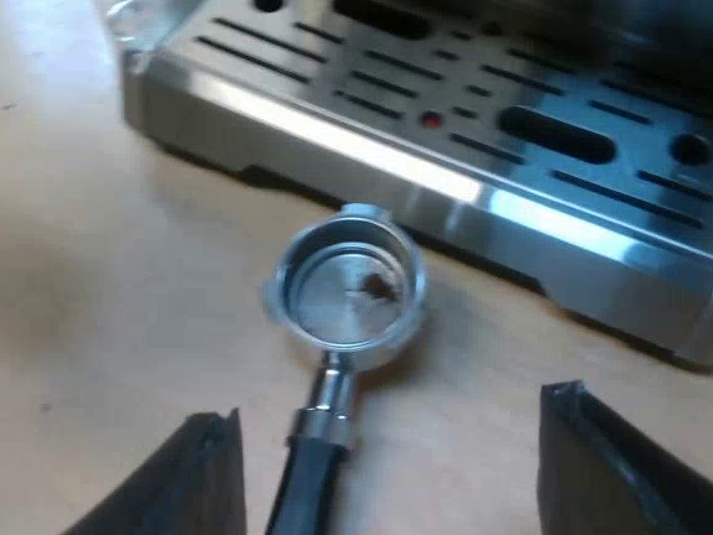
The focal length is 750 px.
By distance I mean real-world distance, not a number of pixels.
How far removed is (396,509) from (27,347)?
18.4cm

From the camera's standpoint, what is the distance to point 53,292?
1.211ft

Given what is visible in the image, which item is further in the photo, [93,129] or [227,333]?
[93,129]

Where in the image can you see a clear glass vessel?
(133, 3)

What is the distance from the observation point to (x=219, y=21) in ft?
1.277

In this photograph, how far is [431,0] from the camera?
39.5 centimetres

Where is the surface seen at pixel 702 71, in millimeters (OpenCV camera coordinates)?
(164, -93, 360)

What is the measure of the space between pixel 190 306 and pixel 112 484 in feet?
0.289

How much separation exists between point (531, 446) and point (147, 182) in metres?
0.237

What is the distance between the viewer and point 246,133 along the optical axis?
0.366 m

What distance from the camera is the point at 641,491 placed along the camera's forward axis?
0.274 ft

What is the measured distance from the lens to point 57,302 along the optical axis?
36.6cm

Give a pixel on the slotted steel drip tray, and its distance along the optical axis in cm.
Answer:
(461, 120), 34.9 cm

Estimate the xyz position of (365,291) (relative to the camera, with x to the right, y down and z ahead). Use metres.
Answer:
(0.004, 0.010, 0.311)

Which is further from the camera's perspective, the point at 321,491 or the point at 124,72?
the point at 124,72

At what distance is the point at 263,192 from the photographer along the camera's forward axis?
400 mm

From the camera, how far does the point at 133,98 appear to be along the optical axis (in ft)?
1.272

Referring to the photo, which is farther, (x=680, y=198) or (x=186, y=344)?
(x=186, y=344)

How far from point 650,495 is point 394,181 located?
26.7cm

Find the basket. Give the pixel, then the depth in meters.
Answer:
(344, 294), 0.310 meters

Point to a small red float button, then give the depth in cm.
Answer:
(431, 120), 35.3 cm
